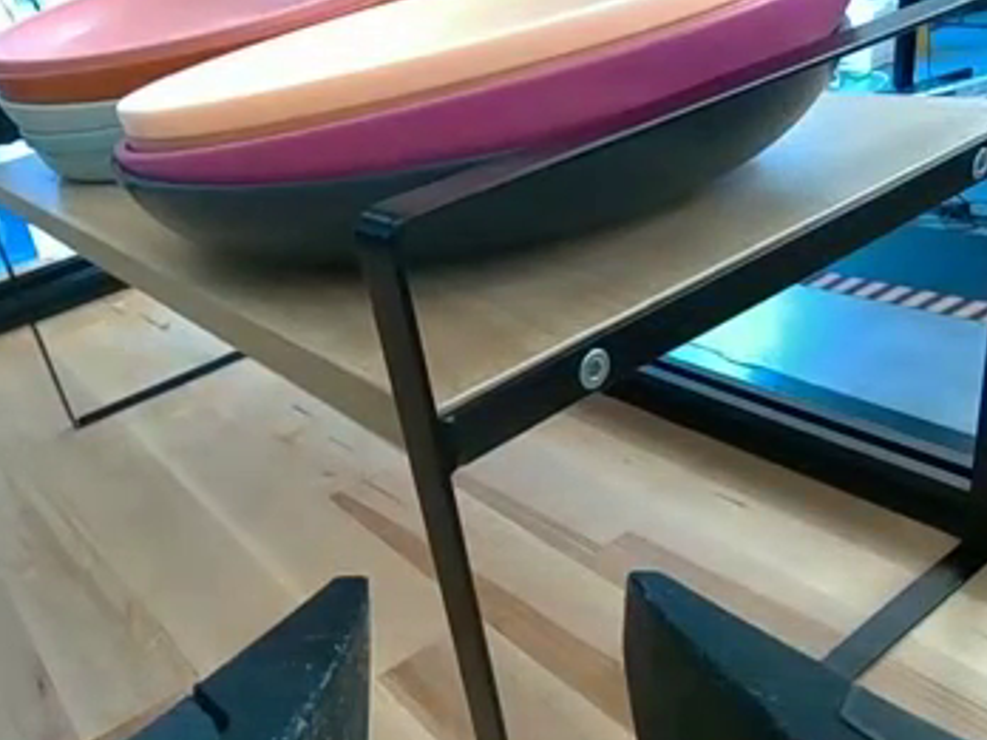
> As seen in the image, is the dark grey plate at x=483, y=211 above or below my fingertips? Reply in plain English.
The dark grey plate at x=483, y=211 appears above the fingertips in the image.
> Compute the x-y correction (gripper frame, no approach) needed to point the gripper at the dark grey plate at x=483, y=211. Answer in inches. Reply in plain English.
The in-plane displacement from the gripper axis to the dark grey plate at x=483, y=211 amounts to 0.1 inches to the right and 1.5 inches up.
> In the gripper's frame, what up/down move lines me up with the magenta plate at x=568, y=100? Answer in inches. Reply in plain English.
The up/down move of the end effector in its own frame that lines it up with the magenta plate at x=568, y=100 is 2.3 inches up.
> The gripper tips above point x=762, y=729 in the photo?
Yes.
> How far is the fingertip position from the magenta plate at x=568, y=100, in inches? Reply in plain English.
The gap from the gripper tips to the magenta plate at x=568, y=100 is around 4.3 inches.
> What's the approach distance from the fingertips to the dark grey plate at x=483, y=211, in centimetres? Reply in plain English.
The approach depth from the fingertips to the dark grey plate at x=483, y=211 is about 7.4 centimetres.
